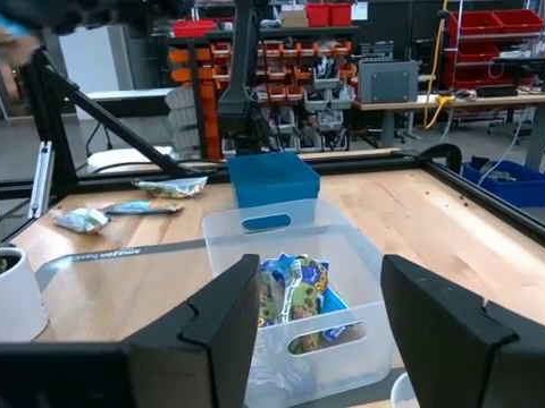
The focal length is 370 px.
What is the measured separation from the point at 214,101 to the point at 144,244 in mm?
2033

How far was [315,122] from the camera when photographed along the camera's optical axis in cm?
237.5

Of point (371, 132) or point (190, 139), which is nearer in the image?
point (190, 139)

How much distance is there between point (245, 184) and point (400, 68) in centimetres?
186.3

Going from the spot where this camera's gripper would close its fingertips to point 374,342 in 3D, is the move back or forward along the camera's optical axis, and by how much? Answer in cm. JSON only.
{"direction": "forward", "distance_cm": 15.6}

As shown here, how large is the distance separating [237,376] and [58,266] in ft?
1.54

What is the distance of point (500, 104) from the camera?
220.1 cm

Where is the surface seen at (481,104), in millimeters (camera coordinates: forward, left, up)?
(2194, -1280, 607)

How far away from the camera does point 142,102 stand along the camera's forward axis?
342.1 cm

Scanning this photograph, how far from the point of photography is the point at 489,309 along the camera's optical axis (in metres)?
0.07

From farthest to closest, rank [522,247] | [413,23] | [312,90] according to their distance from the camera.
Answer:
[413,23]
[312,90]
[522,247]

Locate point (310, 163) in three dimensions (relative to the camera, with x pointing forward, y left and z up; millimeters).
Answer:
(784, -81, 86)

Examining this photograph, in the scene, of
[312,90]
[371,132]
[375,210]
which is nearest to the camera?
[375,210]

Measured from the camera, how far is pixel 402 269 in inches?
3.64

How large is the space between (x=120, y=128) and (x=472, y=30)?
387.1 centimetres

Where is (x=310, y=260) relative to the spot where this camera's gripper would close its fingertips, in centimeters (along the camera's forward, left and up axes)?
(24.1, -2.2, -3.5)

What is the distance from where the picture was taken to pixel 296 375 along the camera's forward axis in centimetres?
25.7

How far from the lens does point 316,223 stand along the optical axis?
1.625 feet

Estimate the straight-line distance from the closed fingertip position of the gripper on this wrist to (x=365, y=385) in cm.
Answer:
21.0

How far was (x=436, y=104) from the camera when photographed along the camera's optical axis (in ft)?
6.99

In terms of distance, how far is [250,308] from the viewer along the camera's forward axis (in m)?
0.09

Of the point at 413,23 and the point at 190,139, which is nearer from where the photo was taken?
the point at 190,139

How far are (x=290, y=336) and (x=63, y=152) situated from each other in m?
0.63

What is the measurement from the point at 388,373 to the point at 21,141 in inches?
178.15

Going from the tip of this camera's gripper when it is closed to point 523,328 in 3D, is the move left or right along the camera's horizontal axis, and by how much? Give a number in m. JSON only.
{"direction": "right", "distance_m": 0.029}

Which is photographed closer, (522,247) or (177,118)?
(522,247)

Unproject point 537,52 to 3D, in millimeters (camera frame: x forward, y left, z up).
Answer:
(3282, -2445, 1398)
